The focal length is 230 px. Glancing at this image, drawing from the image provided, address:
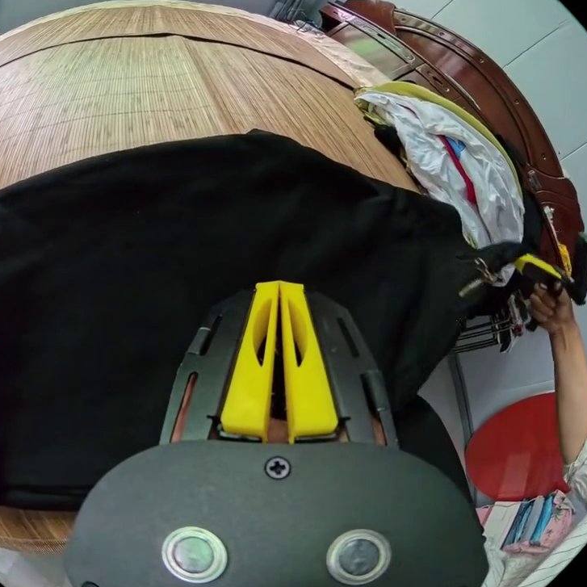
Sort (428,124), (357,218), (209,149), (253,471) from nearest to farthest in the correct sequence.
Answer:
1. (253,471)
2. (209,149)
3. (357,218)
4. (428,124)

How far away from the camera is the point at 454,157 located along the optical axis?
472mm

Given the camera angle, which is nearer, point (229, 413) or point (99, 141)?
point (229, 413)

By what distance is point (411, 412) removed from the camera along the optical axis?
25.1 centimetres

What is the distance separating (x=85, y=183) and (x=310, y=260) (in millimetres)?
223

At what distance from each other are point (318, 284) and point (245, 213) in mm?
97

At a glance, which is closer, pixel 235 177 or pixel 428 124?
pixel 235 177

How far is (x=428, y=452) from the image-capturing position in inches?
8.92

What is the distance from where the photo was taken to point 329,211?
0.256 m

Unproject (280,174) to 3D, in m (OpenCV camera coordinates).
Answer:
(-0.013, -0.131, 0.230)

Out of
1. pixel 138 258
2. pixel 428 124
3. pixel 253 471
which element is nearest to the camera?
pixel 253 471

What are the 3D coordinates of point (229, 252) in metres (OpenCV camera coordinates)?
(-0.054, -0.035, 0.186)

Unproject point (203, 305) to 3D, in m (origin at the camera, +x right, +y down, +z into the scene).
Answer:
(-0.067, 0.009, 0.162)

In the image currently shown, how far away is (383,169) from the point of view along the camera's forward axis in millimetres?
474

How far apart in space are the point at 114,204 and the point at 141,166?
4.6cm

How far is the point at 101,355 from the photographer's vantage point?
0.115m

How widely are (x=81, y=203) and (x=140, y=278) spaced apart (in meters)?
0.090

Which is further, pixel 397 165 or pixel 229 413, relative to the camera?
pixel 397 165

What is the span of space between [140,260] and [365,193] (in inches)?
11.21

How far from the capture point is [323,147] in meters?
0.368

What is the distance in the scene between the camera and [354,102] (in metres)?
0.598

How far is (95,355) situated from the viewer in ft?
0.371

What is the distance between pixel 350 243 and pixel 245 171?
13.7 cm
